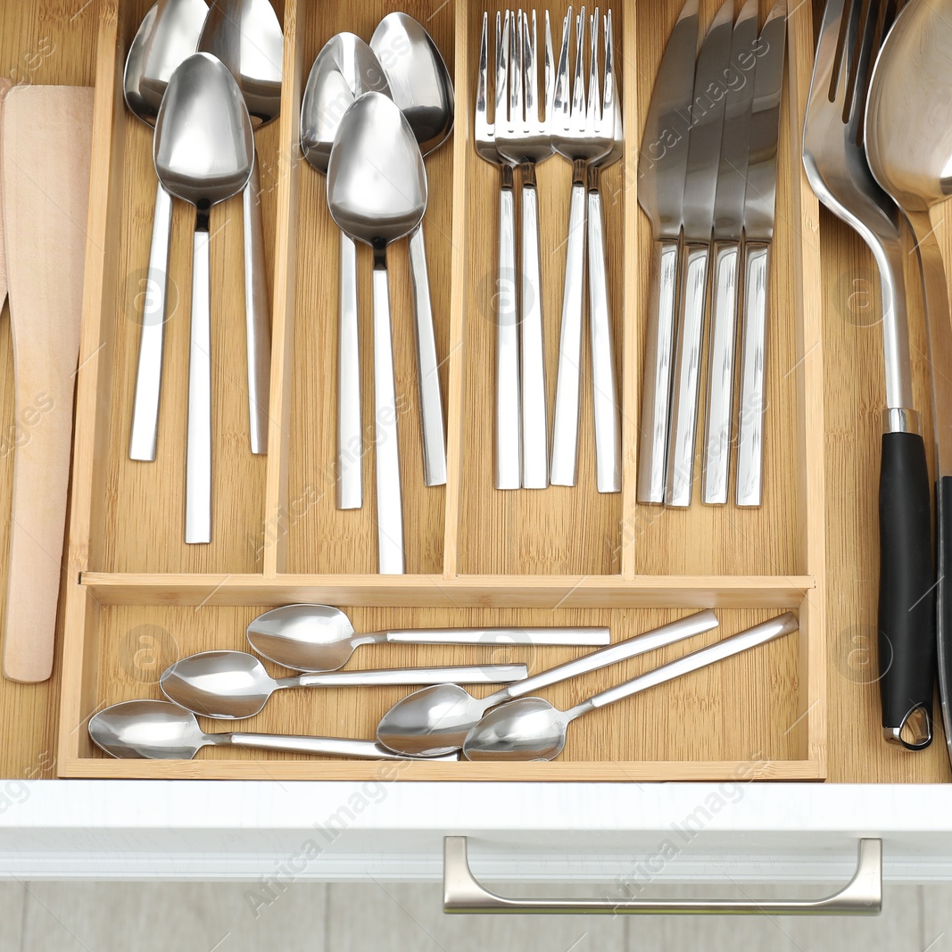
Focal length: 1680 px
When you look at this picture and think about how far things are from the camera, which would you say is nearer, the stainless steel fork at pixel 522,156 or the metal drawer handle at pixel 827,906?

The metal drawer handle

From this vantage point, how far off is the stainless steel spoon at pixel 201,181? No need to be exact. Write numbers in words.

Seventy-four centimetres

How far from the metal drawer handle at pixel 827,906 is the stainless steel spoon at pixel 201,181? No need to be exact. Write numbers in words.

Forty-one centimetres

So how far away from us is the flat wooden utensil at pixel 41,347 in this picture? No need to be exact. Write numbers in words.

Seventy-two centimetres

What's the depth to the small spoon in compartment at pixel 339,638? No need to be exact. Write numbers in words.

Seventy-one centimetres

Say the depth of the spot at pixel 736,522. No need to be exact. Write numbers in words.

Seventy-four centimetres

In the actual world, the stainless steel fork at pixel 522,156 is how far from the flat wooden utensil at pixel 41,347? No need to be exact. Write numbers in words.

Twenty-three centimetres

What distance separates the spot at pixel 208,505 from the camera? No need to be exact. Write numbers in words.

Seventy-two centimetres

